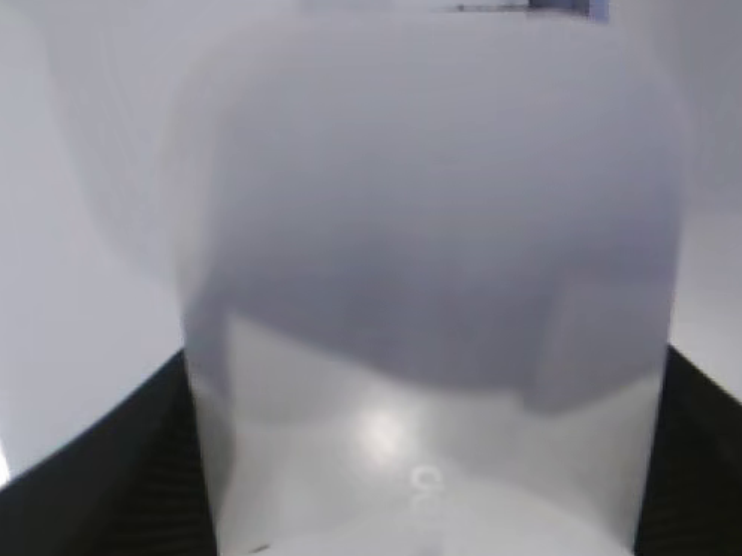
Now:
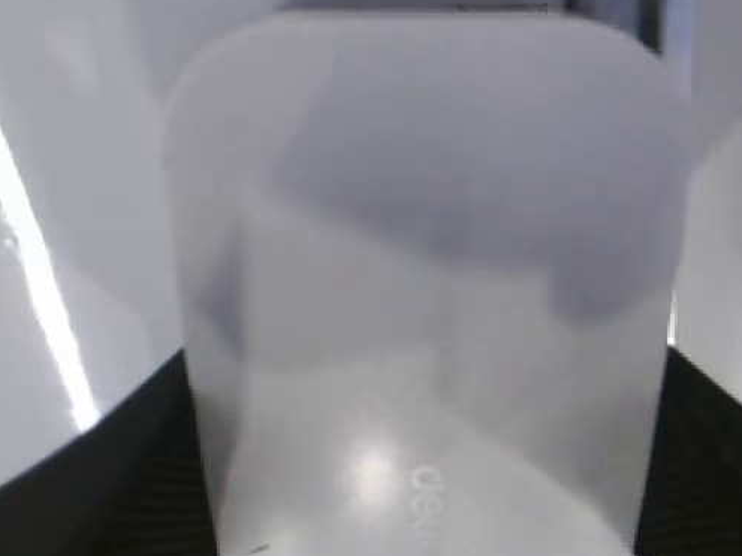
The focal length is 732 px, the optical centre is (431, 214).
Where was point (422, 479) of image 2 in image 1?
moved
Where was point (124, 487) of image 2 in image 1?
on the gripper
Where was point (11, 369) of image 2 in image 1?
[133, 263]
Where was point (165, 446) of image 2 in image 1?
on the gripper
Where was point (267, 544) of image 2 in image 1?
moved
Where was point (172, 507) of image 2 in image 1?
on the gripper
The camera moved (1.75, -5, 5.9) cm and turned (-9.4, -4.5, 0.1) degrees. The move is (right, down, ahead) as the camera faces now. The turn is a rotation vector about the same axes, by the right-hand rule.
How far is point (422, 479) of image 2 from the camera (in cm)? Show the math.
Same point in image 1: it moved, so can't triangulate
Estimated depth: about 10.3 cm
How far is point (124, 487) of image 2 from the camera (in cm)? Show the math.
Same point in image 1: it moves with the camera, so can't triangulate
Estimated depth: about 7.6 cm
